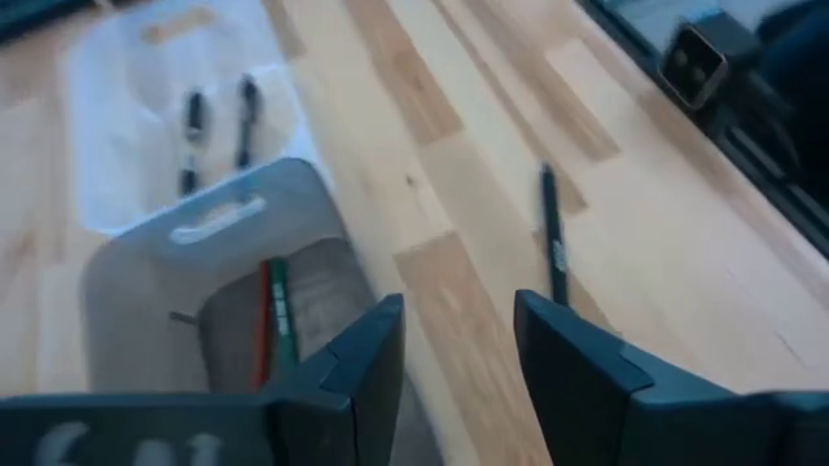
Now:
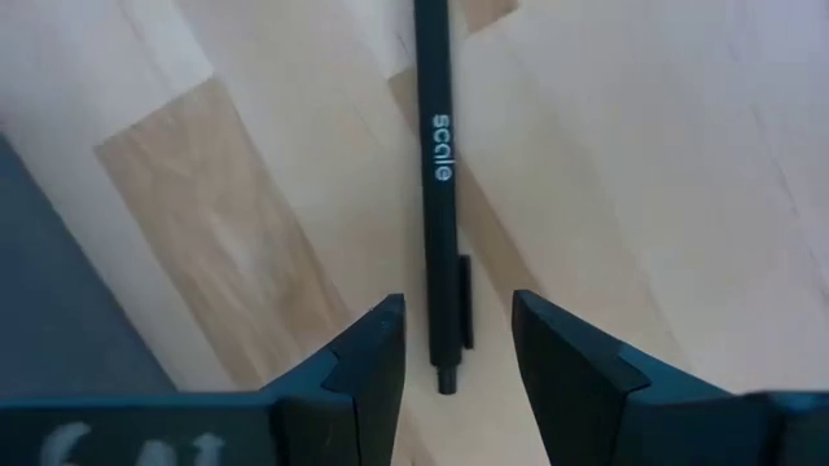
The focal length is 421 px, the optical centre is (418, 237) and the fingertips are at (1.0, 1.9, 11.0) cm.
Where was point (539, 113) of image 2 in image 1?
[612, 263]
